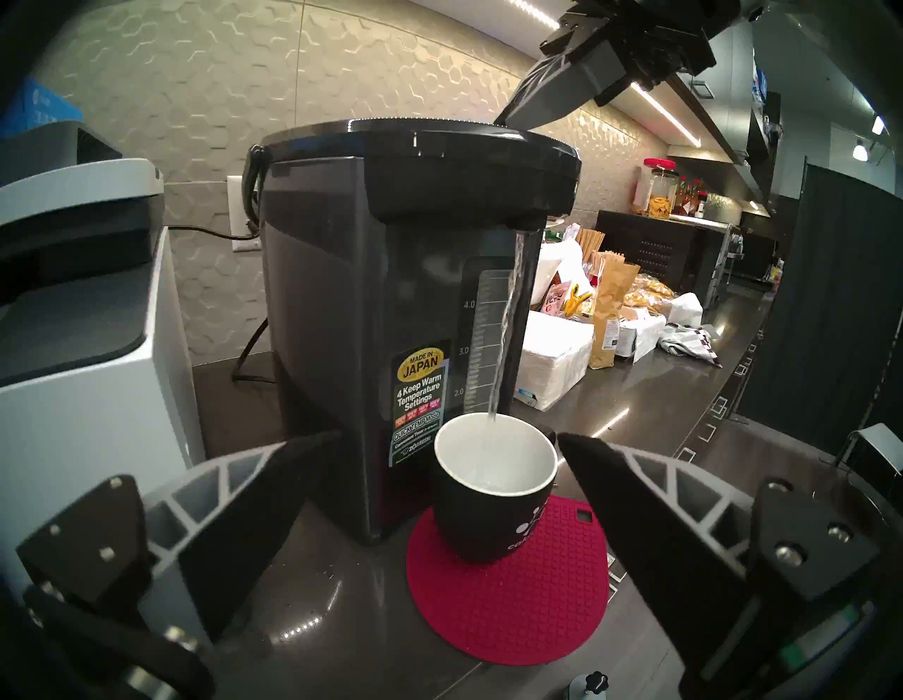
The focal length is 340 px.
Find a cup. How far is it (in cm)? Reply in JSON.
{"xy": [489, 508], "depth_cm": 22.7}
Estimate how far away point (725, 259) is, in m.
1.066
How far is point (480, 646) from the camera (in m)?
0.219
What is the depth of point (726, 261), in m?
1.161
